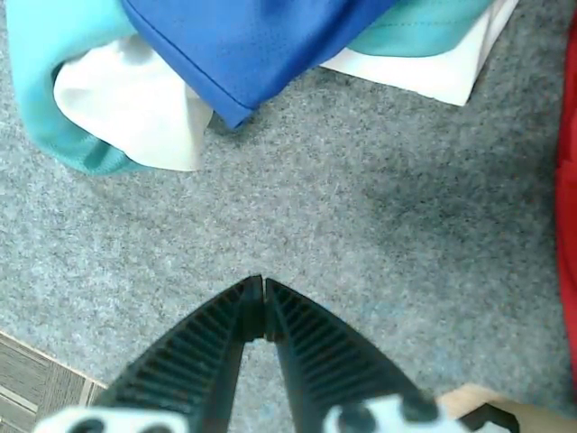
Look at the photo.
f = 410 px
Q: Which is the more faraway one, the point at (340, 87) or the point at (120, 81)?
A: The point at (340, 87) is the farther one.
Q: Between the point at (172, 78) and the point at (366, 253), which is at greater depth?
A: The point at (366, 253) is more distant.
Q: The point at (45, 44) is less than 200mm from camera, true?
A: yes
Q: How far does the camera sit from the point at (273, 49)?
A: It's roughly 112mm from the lens.
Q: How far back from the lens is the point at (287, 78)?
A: It's roughly 118mm from the lens.
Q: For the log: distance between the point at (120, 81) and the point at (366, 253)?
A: The distance is about 120mm.
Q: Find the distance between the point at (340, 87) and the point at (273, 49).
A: It comes to 72mm.
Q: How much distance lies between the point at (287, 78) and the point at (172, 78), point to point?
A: About 36mm, straight-line.
